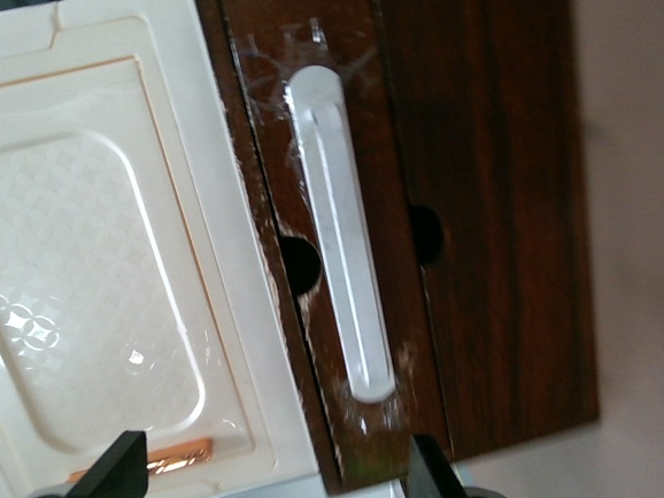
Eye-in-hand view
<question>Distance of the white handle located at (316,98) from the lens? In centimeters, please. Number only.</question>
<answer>23.7</answer>
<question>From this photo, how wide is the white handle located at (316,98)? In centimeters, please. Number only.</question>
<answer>2.9</answer>
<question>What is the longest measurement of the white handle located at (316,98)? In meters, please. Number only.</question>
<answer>0.207</answer>
